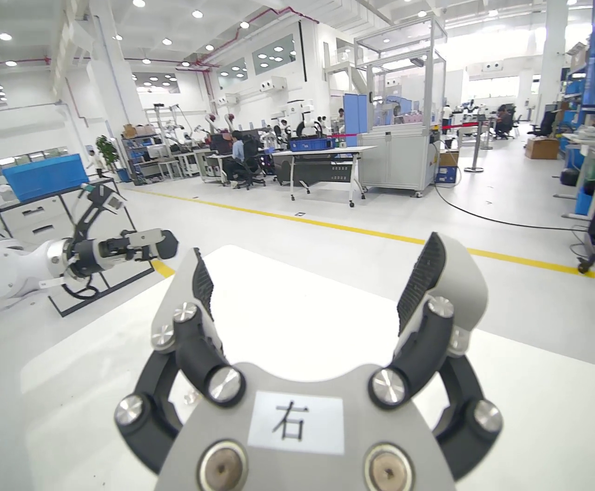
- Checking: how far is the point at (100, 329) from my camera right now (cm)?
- 51.7 centimeters
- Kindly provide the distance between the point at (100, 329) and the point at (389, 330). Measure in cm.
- 68.1 centimeters
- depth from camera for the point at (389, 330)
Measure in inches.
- 16.5 inches
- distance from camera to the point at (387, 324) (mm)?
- 432 millimeters
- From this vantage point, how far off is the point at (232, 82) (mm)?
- 7549 millimeters
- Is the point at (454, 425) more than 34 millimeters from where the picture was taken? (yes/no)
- yes
